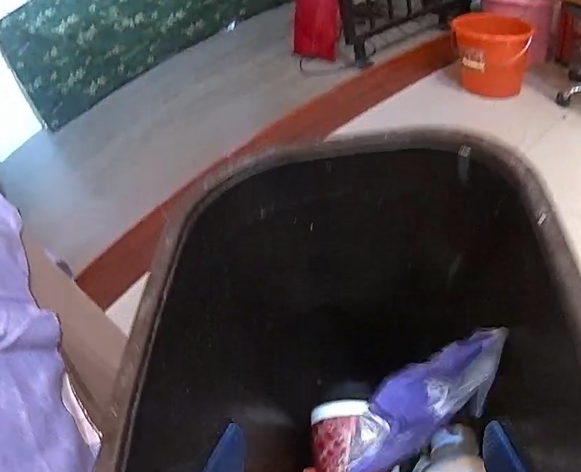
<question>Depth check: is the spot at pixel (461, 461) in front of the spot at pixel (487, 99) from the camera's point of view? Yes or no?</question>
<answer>yes</answer>
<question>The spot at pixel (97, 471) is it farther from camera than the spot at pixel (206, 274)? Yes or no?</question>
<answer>no</answer>
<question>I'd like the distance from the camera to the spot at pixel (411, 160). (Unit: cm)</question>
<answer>26.2 centimeters</answer>
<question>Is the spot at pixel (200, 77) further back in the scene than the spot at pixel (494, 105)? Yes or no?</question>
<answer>yes</answer>
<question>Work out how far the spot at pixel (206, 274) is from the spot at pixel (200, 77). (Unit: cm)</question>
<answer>176.8 centimeters</answer>
